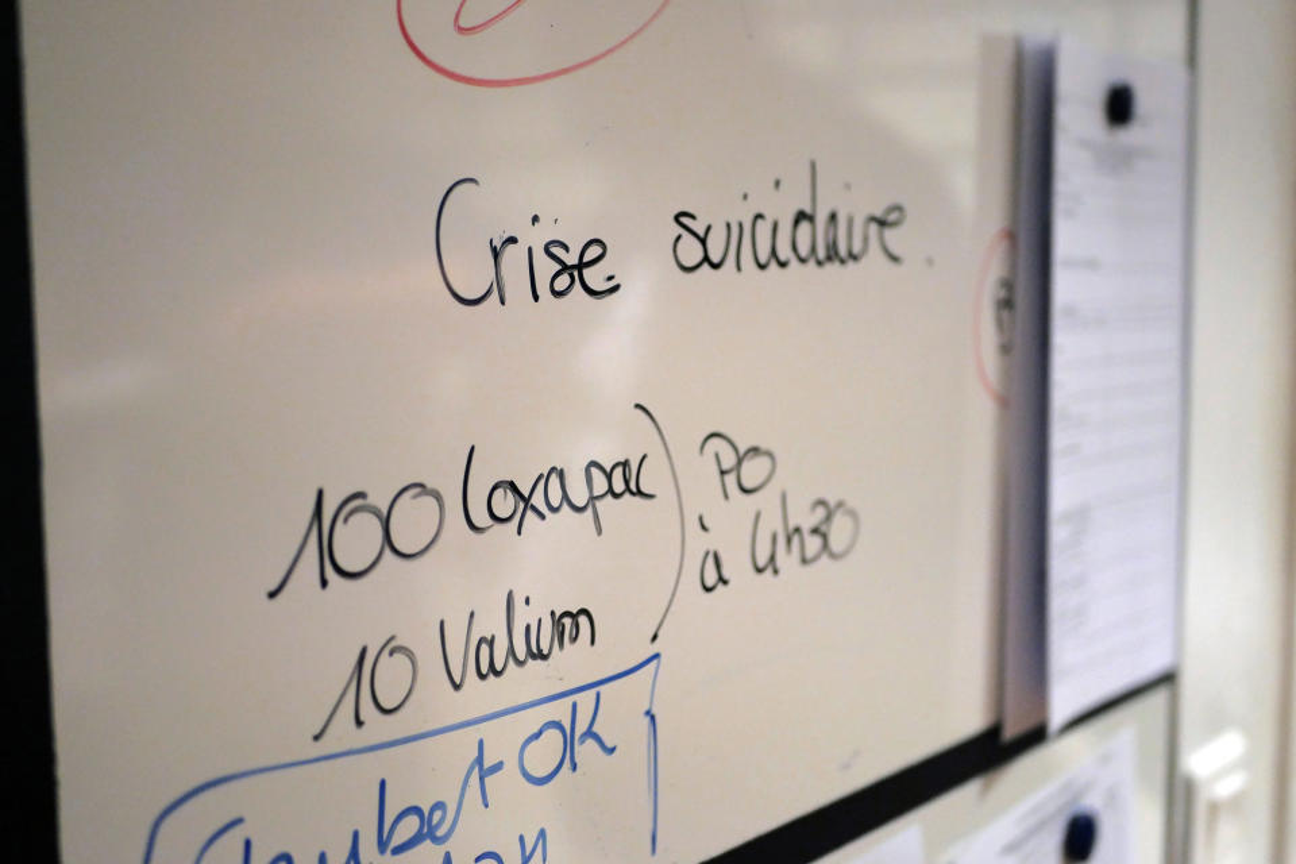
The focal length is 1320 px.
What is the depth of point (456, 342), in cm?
38.8
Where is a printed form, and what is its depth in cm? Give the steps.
Position in the image: (1115, 373)
Edge pixels: (1099, 702), (1121, 60)
Size in pixels = sqrt((1121 - 1099)^2 + (702 - 60)^2) = 642 px
Physical size ≈ 29.0 cm
Depth = focal length * physical size / size in pixels = 1320 * 29.0 / 642 = 59.6 cm
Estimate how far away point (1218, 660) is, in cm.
69.5
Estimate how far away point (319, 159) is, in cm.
36.5
